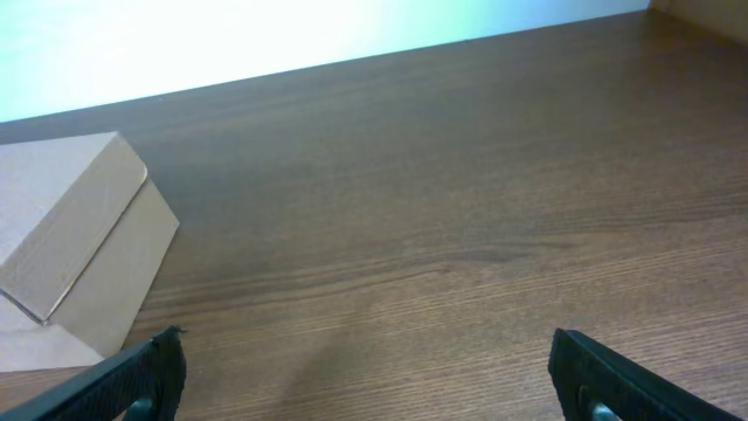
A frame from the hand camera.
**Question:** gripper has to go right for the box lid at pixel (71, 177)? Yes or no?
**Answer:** no

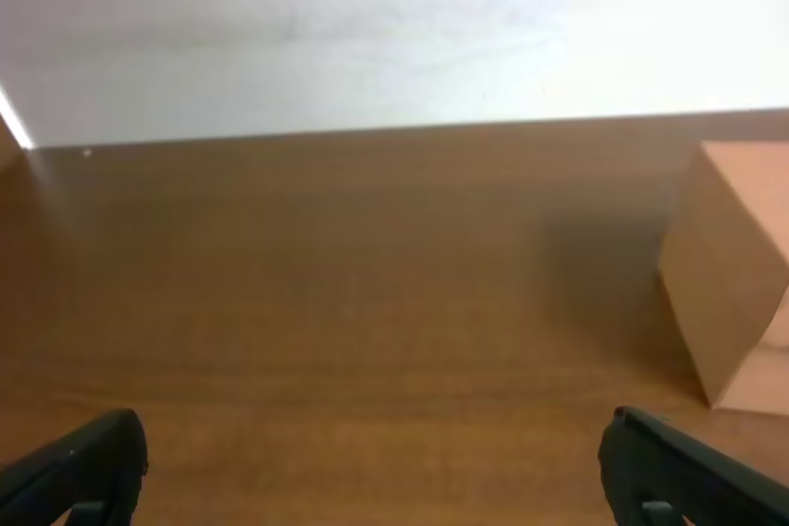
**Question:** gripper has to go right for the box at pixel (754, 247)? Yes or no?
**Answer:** yes

